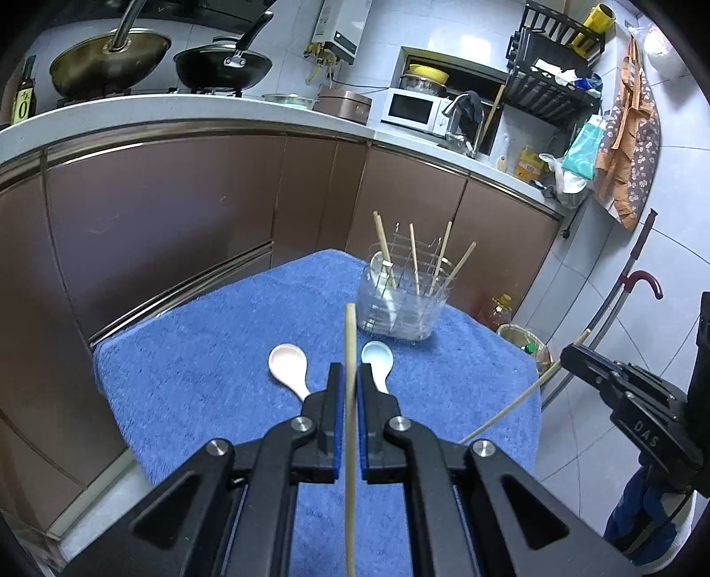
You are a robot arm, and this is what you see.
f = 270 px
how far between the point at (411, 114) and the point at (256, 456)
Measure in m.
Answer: 1.782 metres.
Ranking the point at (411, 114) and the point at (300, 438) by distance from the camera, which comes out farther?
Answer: The point at (411, 114).
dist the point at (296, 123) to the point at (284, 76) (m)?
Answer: 0.877 metres.
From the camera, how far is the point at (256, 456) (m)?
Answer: 0.065 metres.
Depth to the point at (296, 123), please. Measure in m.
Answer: 0.584 metres.
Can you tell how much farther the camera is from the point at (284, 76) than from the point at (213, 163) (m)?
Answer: 0.606 metres.
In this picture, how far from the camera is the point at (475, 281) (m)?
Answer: 1.149 metres.
